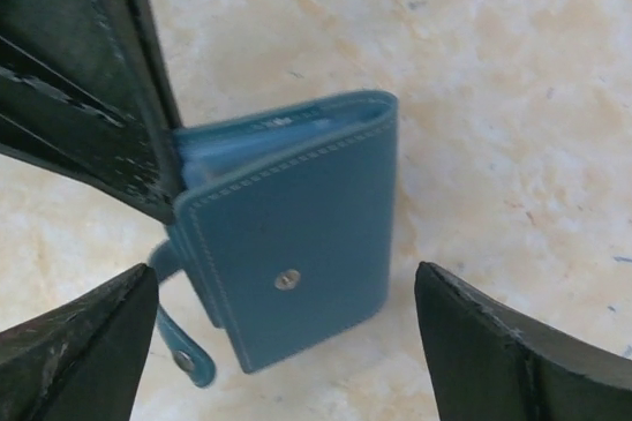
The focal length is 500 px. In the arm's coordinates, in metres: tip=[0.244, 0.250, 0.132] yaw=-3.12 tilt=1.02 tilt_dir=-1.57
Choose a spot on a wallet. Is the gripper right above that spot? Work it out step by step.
Wallet: pixel (294, 260)
Spot straight below the gripper: (285, 274)
Gap right in the picture ≈ 0.003 m
Gap up in the picture ≈ 0.005 m
Picture right, in the arm's axes = (cos(yaw), sin(yaw)) = (cos(-3.12), sin(-3.12)) = (-1.000, -0.022)
Picture up, in the arm's axes = (-sin(yaw), cos(yaw)) = (0.022, -1.000)
Move = gap right × picture right + gap up × picture up = 0.003 × (-1.000, -0.022) + 0.005 × (0.022, -1.000) = (-0.003, -0.005) m
Goal = tip + move = (0.244, 0.250) + (-0.003, -0.005) = (0.241, 0.245) m
Distance to move = √((-0.003)² + (-0.005)²) = 0.006 m
Lined up (within 0.02 m)? 0.006 < 0.02, so yes
